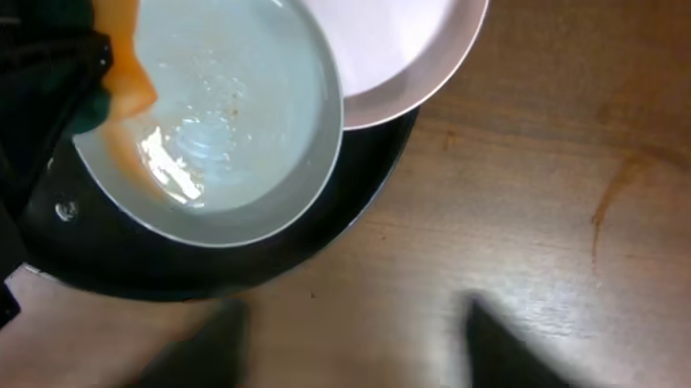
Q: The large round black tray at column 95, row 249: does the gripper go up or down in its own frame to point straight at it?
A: Down
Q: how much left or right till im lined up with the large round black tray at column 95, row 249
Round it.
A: Left by 19 cm
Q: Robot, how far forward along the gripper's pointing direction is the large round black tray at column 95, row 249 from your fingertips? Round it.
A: Roughly 19 cm
